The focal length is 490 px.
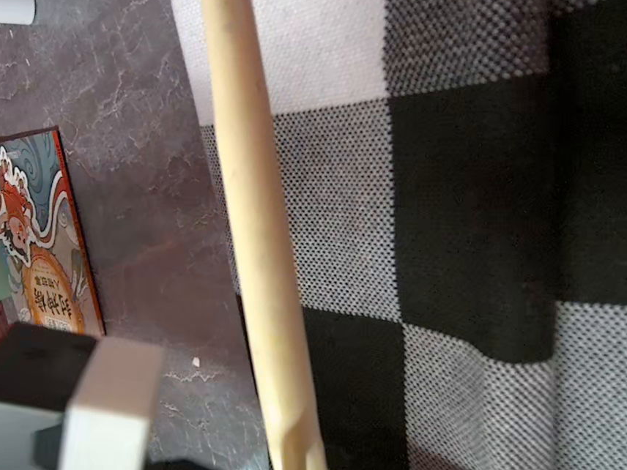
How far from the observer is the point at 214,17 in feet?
0.346

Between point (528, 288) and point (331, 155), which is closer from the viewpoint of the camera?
point (528, 288)

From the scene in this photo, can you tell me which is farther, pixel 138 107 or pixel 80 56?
pixel 80 56

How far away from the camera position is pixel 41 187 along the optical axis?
0.395m

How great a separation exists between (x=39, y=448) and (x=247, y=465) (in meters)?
0.203

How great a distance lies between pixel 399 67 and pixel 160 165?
0.172m

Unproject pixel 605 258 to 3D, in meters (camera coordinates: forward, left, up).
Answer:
(0.141, -0.081, -0.007)

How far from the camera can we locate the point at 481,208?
0.465ft

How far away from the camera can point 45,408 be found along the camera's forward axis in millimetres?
113

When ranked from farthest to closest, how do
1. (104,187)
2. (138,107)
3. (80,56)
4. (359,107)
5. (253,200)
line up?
(104,187)
(80,56)
(138,107)
(359,107)
(253,200)

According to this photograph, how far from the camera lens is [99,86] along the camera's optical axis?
30.7 cm

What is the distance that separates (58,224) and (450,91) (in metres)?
0.351

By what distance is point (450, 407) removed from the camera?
0.170 metres

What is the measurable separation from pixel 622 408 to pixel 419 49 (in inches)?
4.58

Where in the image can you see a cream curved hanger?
[246,175]

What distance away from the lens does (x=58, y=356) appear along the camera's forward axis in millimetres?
125

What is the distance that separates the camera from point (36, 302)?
464 millimetres

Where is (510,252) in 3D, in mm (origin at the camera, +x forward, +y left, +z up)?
(140, -54, -5)
